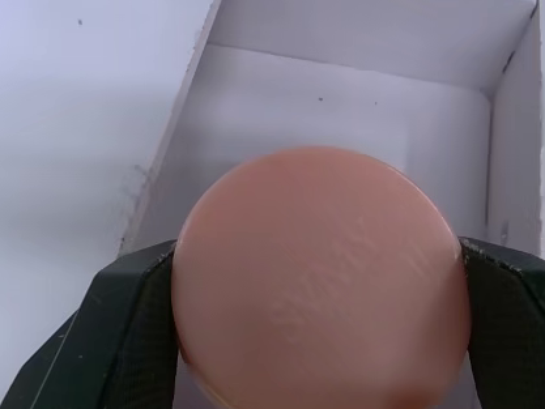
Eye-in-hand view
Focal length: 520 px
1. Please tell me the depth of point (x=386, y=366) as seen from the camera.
0.086m
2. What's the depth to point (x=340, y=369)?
0.085m
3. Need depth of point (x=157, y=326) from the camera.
0.085m
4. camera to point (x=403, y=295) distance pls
0.090m
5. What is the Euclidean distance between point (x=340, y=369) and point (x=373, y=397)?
0.007m
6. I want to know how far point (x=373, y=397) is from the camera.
0.084m
